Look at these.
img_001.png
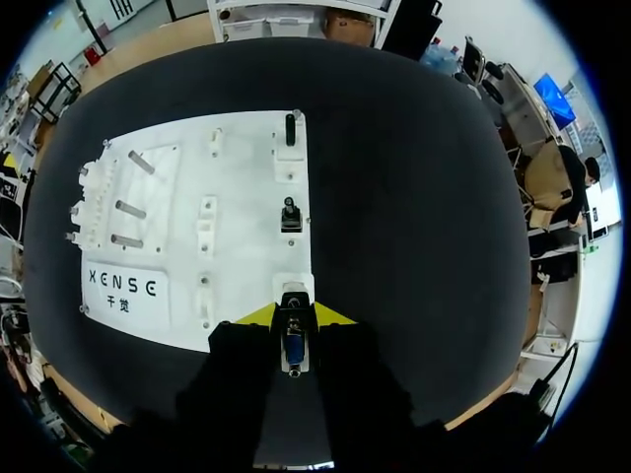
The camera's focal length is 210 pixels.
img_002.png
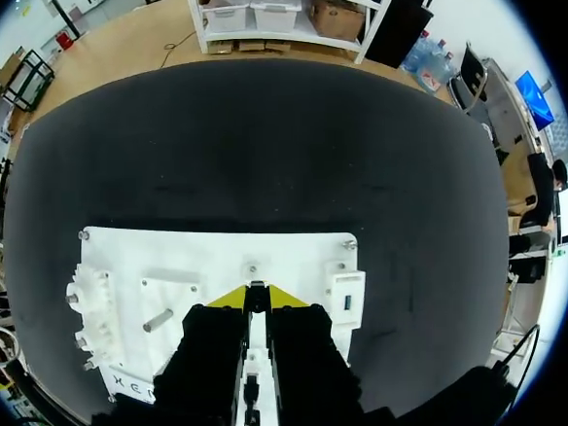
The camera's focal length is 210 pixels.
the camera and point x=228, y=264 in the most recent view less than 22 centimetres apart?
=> Yep.
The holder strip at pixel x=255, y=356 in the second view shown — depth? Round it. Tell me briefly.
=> 15 centimetres from the camera.
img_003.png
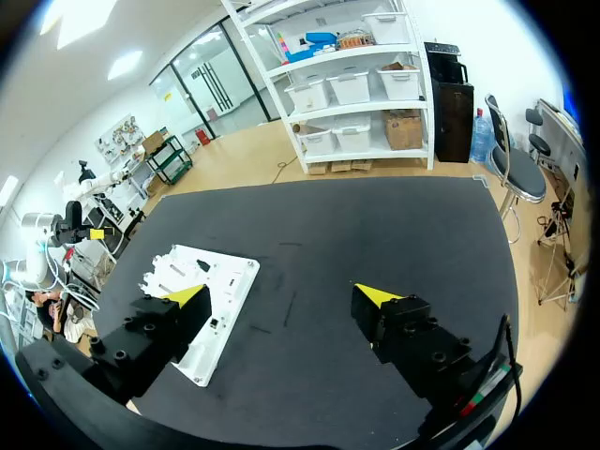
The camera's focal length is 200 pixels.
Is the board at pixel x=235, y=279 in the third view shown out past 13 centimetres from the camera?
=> Yep.
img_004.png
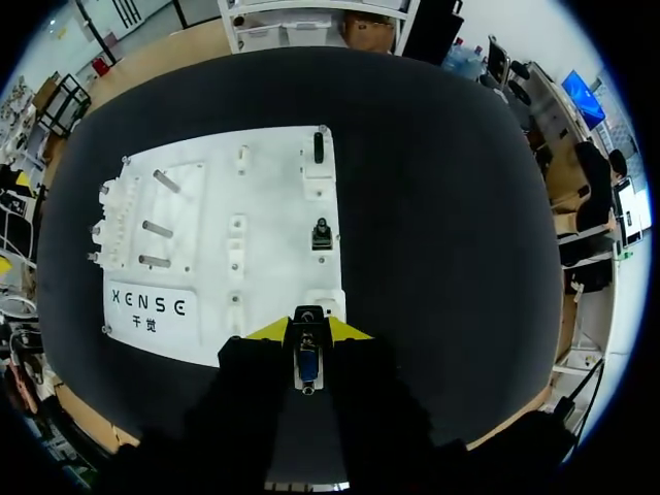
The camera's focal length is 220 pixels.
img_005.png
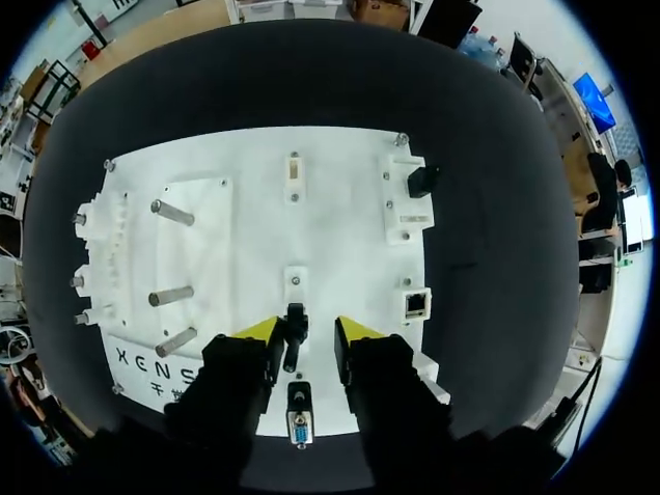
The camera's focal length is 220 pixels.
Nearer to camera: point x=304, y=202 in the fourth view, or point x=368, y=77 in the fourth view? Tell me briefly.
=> Point x=304, y=202 in the fourth view is closer to the camera.
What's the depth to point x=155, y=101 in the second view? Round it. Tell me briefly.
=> The camera is 18 centimetres from point x=155, y=101 in the second view.
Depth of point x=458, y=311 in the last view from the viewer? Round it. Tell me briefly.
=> Close to 16 centimetres.
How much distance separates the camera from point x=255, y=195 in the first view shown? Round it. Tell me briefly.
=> That's 19 centimetres.
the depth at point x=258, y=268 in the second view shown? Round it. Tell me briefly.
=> 16 centimetres.
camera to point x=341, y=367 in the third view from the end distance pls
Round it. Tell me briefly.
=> Close to 19 centimetres.
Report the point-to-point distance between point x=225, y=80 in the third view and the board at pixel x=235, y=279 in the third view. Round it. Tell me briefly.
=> It comes to 344 centimetres.
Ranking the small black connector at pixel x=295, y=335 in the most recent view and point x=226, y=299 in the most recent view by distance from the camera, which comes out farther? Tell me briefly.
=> Point x=226, y=299 in the most recent view.
